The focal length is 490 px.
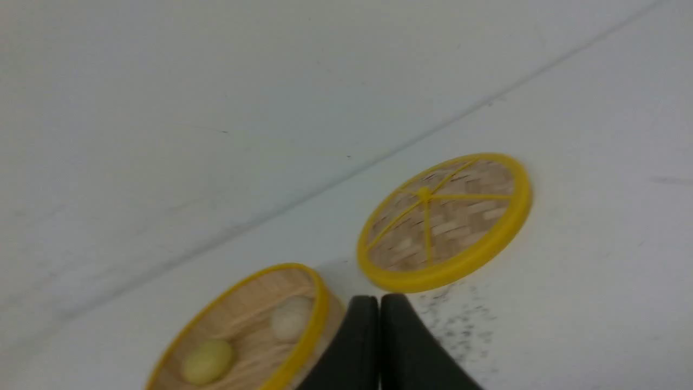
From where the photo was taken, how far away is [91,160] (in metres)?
0.76

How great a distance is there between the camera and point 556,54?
2.414 ft

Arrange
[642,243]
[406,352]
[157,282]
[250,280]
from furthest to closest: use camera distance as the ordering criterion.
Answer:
1. [157,282]
2. [250,280]
3. [642,243]
4. [406,352]

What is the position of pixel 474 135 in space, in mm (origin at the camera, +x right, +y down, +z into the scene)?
(165, -97, 694)

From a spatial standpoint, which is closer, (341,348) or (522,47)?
(341,348)

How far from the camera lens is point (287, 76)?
73.2 centimetres

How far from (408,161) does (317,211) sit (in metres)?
0.17

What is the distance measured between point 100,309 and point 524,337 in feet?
2.43

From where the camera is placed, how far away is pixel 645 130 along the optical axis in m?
0.49

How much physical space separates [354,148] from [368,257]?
27.5 centimetres

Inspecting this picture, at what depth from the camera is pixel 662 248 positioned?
1.249 ft

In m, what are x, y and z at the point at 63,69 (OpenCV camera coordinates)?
(-0.410, -0.188, 0.689)

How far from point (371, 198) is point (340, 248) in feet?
0.34

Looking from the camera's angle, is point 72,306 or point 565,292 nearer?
point 565,292

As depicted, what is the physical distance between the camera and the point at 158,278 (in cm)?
85.8

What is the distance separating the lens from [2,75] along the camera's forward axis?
682mm

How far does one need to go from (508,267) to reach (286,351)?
9.77 inches

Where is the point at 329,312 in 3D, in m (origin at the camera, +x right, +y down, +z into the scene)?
(-0.026, 0.105, 0.474)

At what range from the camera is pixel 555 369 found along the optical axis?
0.36m

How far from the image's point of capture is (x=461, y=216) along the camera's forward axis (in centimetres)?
52.4

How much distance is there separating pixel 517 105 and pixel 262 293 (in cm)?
42.8

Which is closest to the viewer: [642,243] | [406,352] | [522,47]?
[406,352]

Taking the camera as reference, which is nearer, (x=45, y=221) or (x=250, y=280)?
(x=250, y=280)
